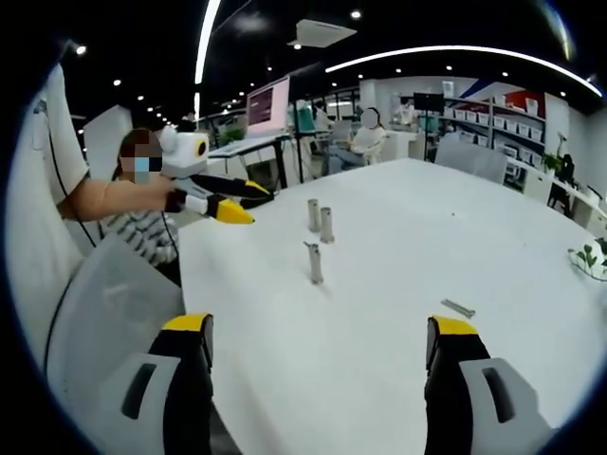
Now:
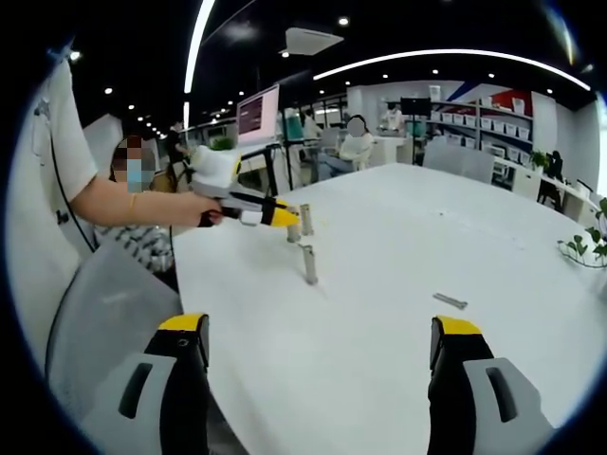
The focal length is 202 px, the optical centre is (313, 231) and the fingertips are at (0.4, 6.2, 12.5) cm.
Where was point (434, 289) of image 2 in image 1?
[442, 295]
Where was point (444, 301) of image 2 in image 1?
[453, 309]
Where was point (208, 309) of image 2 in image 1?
[212, 308]
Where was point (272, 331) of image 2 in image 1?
[275, 332]
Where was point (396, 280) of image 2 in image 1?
[404, 283]
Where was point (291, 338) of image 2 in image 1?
[293, 341]
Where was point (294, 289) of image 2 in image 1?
[299, 288]
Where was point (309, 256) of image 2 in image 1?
[315, 255]
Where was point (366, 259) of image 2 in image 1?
[374, 259]
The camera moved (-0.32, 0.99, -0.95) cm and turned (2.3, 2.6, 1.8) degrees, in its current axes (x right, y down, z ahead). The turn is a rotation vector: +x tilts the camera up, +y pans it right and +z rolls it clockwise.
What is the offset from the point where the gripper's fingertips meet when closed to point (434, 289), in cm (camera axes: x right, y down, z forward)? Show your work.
Same point in image 1: (442, 295)
Lens distortion: too large to triangulate
Depth by eye ≈ 24.9 cm
Right of the camera ≈ 17.8 cm
Down from the camera ≈ 8.6 cm
Offset = (right, down, depth) − fingertips = (17.8, 8.6, 24.9) − (0.4, 6.2, 12.5) = (17.4, 2.4, 12.4) cm
Between the fingers? no
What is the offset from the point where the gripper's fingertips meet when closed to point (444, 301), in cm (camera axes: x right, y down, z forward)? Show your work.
Same point in image 1: (453, 309)
Lens distortion: too large to triangulate
Depth by eye ≈ 22.5 cm
Right of the camera ≈ 18.2 cm
Down from the camera ≈ 9.9 cm
Offset = (right, down, depth) − fingertips = (18.2, 9.9, 22.5) − (0.4, 6.2, 12.5) = (17.8, 3.7, 10.0) cm
Between the fingers? no
